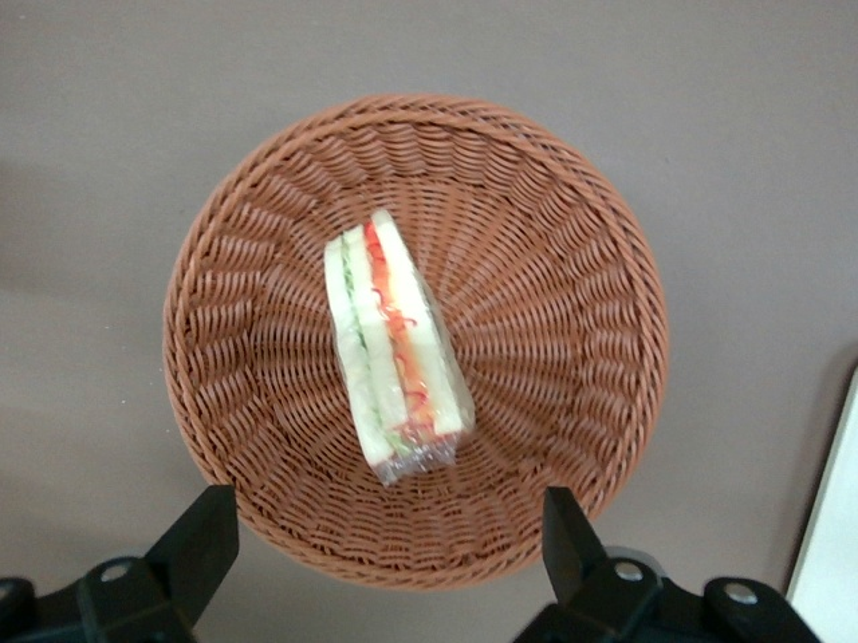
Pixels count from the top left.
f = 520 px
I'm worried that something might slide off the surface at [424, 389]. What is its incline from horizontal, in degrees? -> 39
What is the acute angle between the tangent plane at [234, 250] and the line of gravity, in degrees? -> 28
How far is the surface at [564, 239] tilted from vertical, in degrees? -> 23
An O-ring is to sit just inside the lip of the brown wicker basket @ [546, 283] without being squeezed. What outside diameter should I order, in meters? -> 0.272
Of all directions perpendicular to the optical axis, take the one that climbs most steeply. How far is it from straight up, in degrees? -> 83
